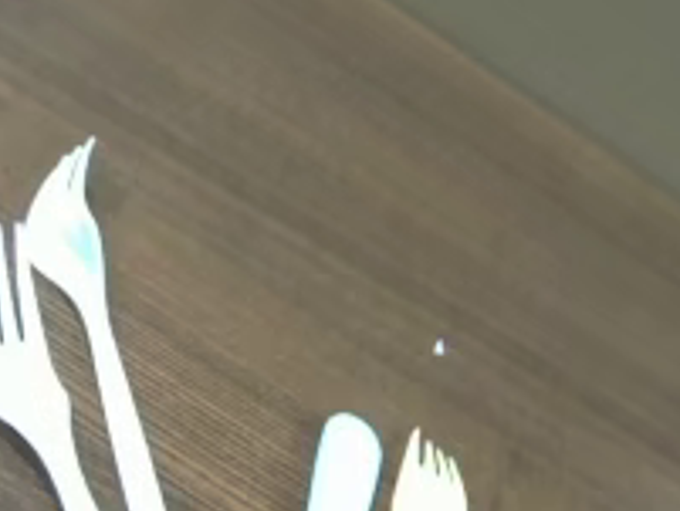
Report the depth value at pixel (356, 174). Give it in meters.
0.471 m
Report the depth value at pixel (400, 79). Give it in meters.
0.557 m
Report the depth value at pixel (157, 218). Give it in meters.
0.384 m
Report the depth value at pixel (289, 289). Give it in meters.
0.394 m
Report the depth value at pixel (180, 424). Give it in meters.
0.325 m
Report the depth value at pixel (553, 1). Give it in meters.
0.599 m
